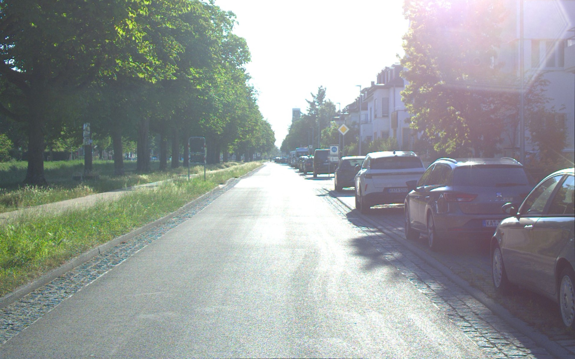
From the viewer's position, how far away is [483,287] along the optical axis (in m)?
11.6

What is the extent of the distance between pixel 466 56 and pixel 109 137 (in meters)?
19.9

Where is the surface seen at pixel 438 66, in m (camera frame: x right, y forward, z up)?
(6.06, 40.58, 4.30)

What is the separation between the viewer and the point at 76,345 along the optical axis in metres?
8.12

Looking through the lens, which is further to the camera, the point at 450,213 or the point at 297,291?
the point at 450,213

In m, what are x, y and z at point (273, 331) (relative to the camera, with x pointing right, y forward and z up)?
(-0.10, 8.59, -1.30)

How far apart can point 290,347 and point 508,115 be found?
28509 mm

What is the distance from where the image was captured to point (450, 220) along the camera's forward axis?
15054 millimetres

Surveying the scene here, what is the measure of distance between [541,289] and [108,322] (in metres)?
4.11

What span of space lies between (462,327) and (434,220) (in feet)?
23.3

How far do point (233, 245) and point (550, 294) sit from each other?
7.59 meters

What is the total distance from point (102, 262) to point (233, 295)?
4145mm

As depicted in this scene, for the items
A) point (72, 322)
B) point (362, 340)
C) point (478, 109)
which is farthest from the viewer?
point (478, 109)

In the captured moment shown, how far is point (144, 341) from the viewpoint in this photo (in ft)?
27.1

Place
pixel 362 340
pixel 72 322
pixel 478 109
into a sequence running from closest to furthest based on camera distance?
pixel 362 340 < pixel 72 322 < pixel 478 109

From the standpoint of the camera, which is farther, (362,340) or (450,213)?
(450,213)

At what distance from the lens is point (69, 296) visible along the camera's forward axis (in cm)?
1072

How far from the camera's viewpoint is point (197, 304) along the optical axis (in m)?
10.2

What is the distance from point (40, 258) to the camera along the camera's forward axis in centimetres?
1327

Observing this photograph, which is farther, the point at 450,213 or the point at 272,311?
the point at 450,213

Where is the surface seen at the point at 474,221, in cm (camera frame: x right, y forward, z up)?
(274, 1483, -65)

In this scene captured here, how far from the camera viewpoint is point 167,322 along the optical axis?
360 inches

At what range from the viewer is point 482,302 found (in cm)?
1068
